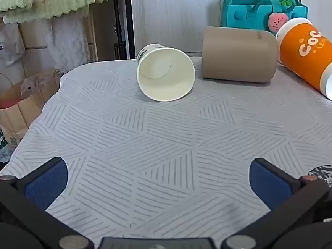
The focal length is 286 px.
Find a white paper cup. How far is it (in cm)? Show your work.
Pixel: (165, 72)
Edge pixels: (136, 72), (195, 74)
Size in the image = √((195 − 136)² + (74 − 72)²) = 59 px
Actual size ≈ 7.5 cm
Distance = focal length × actual size ÷ size in the image = 286 × 7.5 ÷ 59 = 36.4 cm
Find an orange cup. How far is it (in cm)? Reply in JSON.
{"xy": [316, 59], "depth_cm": 34.5}
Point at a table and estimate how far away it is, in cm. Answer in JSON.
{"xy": [171, 148], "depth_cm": 27.3}
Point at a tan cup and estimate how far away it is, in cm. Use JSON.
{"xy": [240, 55], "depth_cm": 37.0}
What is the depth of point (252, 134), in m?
0.28
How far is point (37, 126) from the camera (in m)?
0.31
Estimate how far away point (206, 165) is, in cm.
24.6
